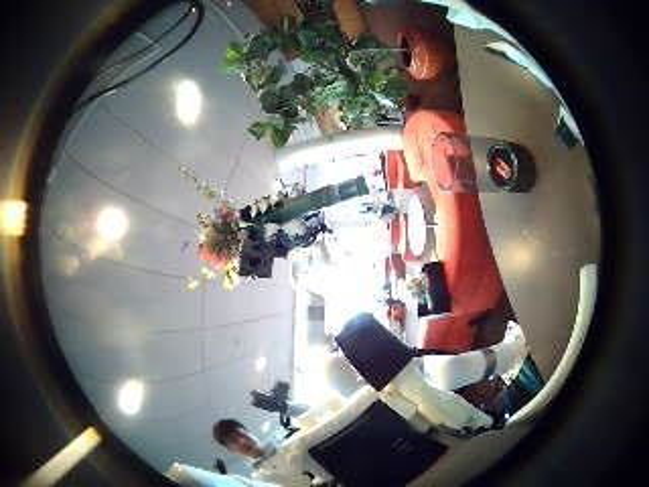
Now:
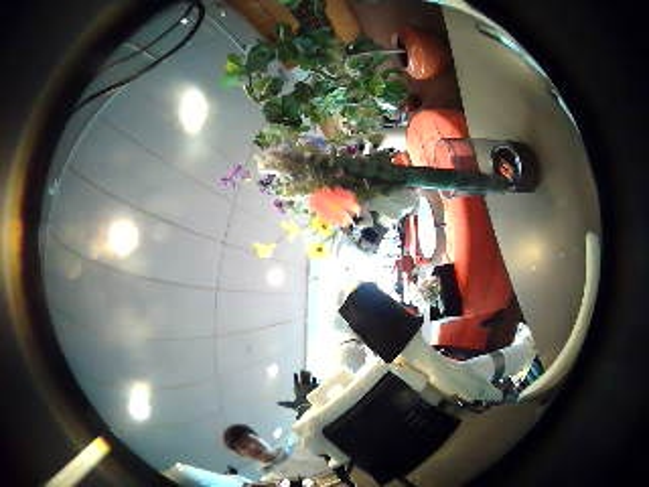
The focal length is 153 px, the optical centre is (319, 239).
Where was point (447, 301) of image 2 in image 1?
[435, 298]
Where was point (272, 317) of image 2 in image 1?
[261, 310]
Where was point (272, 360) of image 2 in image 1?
[260, 354]
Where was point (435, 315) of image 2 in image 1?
[422, 310]
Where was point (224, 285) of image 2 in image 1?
[212, 277]
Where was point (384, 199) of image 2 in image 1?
moved
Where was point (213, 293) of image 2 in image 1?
[202, 285]
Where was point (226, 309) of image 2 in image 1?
[214, 301]
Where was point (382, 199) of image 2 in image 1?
moved
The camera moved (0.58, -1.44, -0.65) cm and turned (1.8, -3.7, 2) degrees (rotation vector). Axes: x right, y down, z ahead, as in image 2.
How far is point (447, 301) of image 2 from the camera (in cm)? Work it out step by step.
In image 1: (435, 298)
Lens distortion: too large to triangulate
Depth ≈ 74.3 cm
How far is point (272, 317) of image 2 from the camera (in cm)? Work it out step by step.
In image 1: (261, 310)
Lens distortion: too large to triangulate
Depth ≈ 239.4 cm
